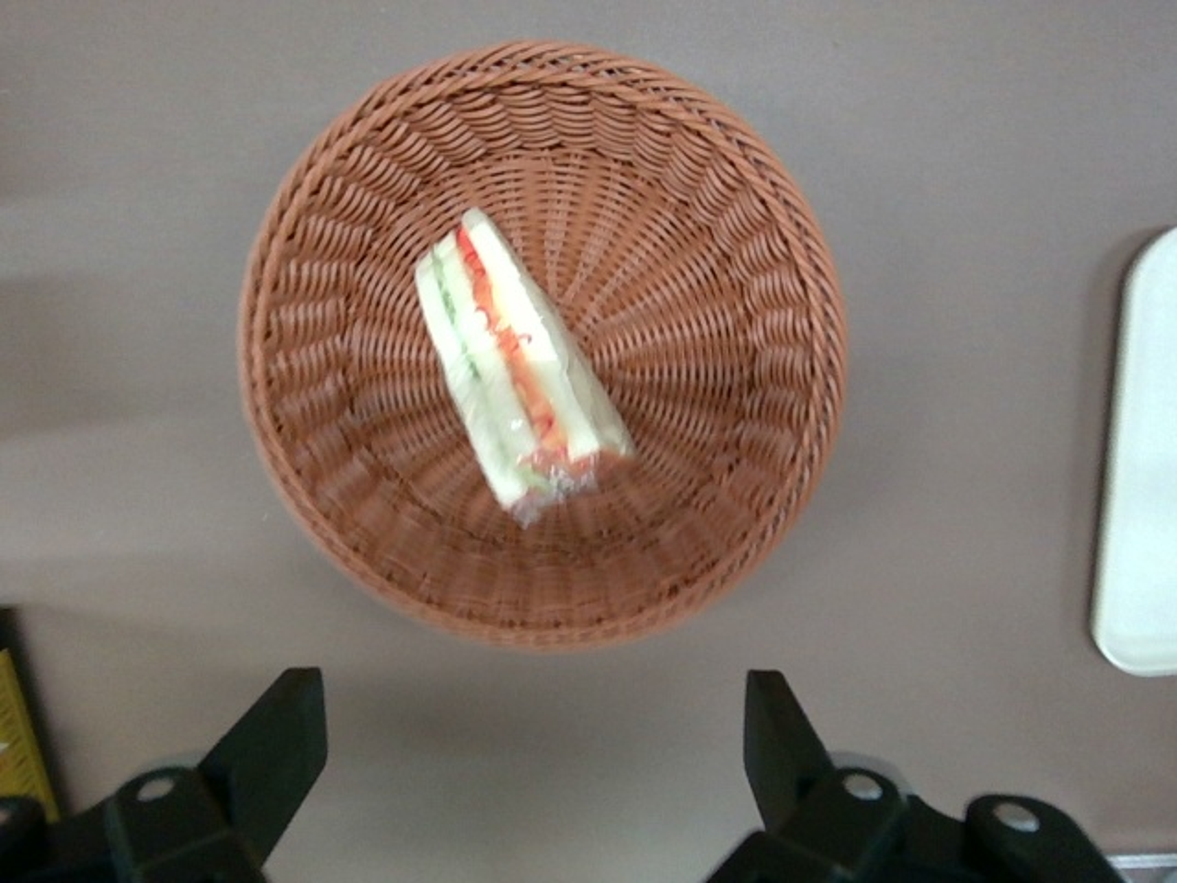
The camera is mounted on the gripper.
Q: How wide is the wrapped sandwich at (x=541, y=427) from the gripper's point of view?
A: 5.7 centimetres
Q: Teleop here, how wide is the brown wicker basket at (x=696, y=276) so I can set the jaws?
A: 28.6 centimetres
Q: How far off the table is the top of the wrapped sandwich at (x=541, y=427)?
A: 12.9 centimetres
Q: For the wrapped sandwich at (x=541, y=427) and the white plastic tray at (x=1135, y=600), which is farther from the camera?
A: The white plastic tray
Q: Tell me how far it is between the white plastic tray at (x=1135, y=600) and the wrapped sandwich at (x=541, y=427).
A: 39.1 centimetres
